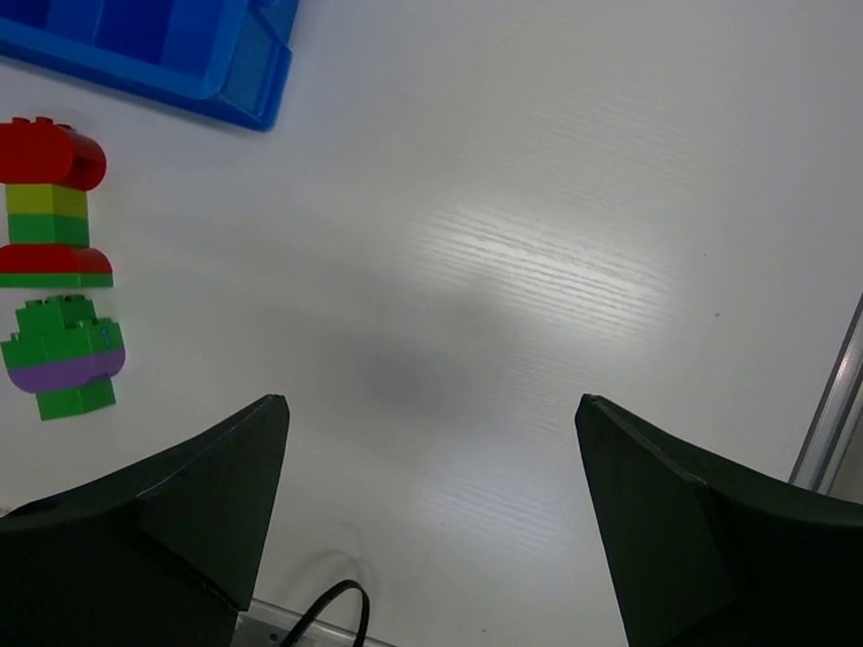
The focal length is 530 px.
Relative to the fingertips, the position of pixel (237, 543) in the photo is lower.
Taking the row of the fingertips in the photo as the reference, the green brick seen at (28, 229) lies above it.
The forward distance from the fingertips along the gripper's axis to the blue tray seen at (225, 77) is 7.7 in.
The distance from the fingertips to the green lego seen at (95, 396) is 12.4 in.
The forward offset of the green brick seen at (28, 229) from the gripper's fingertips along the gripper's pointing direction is 7.6 in.
